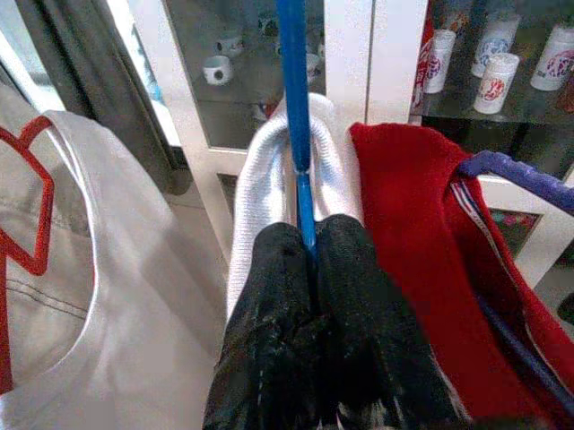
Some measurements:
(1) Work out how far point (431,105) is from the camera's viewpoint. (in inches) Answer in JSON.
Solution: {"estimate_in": 23.7}
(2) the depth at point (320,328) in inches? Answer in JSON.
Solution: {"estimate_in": 2.5}
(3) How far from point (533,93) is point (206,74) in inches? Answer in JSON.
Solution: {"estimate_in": 23.1}
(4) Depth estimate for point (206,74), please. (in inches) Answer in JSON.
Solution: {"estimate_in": 27.3}
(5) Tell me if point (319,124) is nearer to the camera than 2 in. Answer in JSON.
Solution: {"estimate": false}
